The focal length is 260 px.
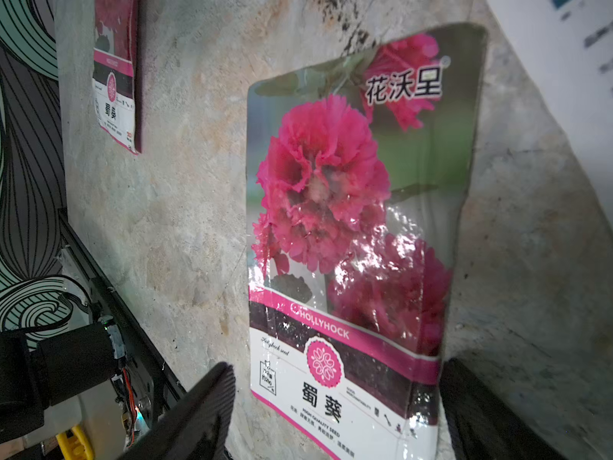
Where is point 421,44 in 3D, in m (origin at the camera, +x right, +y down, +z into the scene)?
(0.039, -0.058, 0.083)

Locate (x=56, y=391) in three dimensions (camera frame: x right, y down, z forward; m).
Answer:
(-0.245, 0.148, 0.282)

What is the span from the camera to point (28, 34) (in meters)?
0.394

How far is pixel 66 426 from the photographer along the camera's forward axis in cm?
56.7

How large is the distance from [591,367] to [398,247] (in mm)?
62

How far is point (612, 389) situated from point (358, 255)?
0.082 m

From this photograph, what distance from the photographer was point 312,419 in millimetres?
141

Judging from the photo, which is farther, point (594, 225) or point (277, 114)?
point (277, 114)

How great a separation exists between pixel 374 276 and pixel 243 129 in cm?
10.5

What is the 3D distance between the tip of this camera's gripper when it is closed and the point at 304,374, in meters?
0.052

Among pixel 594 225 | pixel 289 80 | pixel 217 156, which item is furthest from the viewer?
pixel 217 156

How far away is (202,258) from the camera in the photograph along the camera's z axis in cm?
19.9

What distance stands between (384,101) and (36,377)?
0.380m

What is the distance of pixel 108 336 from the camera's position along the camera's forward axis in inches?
12.10

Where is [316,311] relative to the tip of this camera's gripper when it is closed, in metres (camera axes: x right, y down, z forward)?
(-0.005, -0.013, 0.032)

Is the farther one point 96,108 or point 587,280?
point 96,108

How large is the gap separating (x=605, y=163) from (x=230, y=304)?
188mm

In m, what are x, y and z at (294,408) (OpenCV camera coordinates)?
(-0.006, 0.095, 0.149)

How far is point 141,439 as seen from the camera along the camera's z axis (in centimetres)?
6.8

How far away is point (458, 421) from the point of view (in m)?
0.084

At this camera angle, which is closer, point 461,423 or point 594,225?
point 594,225

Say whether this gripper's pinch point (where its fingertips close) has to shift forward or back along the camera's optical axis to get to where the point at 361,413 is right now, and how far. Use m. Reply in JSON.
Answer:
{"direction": "forward", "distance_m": 0.024}

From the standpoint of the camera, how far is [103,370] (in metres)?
0.303

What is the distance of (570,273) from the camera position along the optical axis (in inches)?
2.58

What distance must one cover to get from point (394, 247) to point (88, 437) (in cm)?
76.3

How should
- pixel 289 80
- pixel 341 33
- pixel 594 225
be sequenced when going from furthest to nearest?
pixel 289 80, pixel 341 33, pixel 594 225

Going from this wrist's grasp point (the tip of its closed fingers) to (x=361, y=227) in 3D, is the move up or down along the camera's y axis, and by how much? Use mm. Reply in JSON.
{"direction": "up", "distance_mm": 51}
